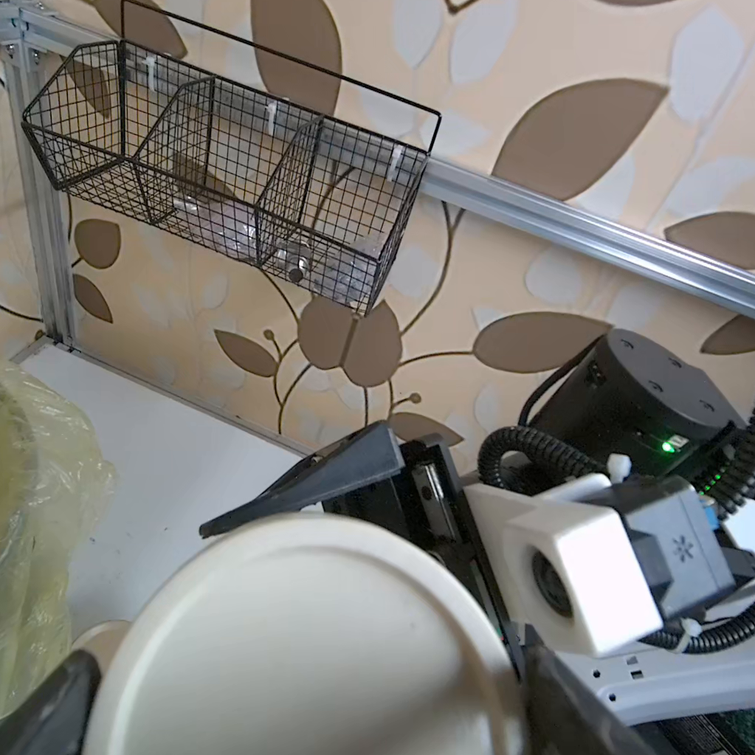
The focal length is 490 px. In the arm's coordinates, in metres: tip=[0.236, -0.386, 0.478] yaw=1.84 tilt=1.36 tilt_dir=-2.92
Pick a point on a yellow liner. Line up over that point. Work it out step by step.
Yellow liner: pixel (35, 569)
Where the gripper would land: (313, 676)
Offset right in the image ≈ -0.124 m
Offset up in the image ≈ 0.122 m
Image right, in the arm's axes = (cos(yaw), sin(yaw)) = (cos(1.84), sin(1.84)) = (-0.266, 0.964)
Image up, in the arm's axes = (-sin(yaw), cos(yaw)) = (-0.964, -0.266)
Move = offset right · image right + offset up · image up = -0.124 · (-0.266, 0.964) + 0.122 · (-0.964, -0.266) = (-0.085, -0.152) m
Goal = tip + move = (0.236, -0.386) + (-0.085, -0.152) = (0.151, -0.538) m
Length of the move = √((-0.085)² + (-0.152)²) = 0.174 m
Lined up before the move (within 0.02 m)? 0.174 ≥ 0.02, so no
